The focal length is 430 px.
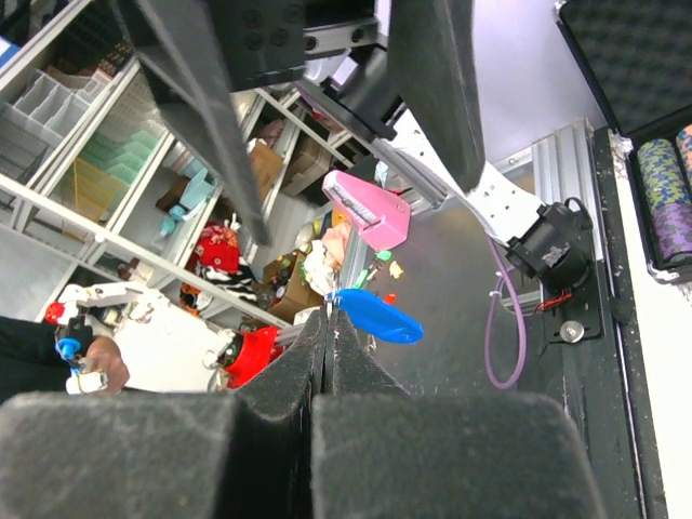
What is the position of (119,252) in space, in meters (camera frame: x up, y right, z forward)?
(0.045, -1.107, 2.033)

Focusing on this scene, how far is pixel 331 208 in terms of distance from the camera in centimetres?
287.3

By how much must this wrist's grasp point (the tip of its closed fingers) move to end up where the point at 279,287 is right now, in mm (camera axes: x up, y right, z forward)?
(-115, -364, 2120)

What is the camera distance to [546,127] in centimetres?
73.8

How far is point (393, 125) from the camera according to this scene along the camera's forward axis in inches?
17.34

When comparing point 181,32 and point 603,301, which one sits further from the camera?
point 603,301

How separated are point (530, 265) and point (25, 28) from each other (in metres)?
2.446

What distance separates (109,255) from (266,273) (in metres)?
0.776

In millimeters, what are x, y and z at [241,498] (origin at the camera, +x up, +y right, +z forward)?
(-24, -11, 43)

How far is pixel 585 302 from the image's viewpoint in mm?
544

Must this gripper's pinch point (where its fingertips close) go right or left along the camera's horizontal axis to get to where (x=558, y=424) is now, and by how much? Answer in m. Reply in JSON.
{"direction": "right", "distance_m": 0.022}

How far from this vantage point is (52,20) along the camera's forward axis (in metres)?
1.875

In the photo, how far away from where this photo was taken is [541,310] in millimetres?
588

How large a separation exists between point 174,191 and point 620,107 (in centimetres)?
213.6

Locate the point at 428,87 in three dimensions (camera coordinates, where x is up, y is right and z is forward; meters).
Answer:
(0.059, 0.027, 0.142)

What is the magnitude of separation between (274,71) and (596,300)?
0.519 m

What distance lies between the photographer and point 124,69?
6.777 feet

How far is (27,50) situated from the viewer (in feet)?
5.730

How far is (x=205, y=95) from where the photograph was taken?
0.363 ft

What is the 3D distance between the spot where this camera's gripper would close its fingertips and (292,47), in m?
0.104

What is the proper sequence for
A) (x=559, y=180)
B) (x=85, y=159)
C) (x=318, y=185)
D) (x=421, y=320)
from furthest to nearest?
(x=318, y=185) > (x=85, y=159) > (x=421, y=320) > (x=559, y=180)

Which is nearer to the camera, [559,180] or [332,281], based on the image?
[559,180]

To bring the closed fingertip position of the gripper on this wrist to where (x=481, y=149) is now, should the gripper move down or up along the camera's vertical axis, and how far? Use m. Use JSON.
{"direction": "up", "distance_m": 0.054}

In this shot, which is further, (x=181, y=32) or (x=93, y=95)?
(x=93, y=95)

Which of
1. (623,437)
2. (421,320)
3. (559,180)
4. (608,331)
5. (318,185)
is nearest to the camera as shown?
(623,437)

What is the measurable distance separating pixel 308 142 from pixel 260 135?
1.090ft

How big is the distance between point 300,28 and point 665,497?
1.662ft
